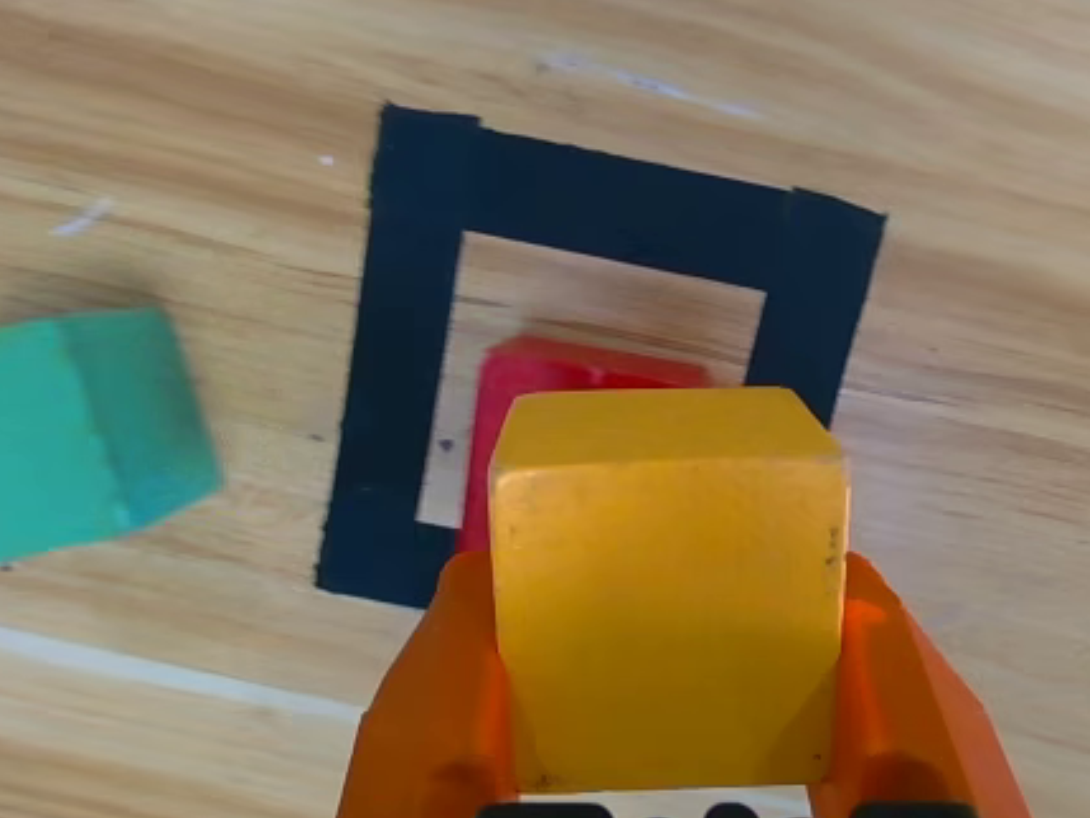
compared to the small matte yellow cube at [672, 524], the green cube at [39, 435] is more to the left in this shot.
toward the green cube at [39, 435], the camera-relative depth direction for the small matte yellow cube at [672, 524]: farther
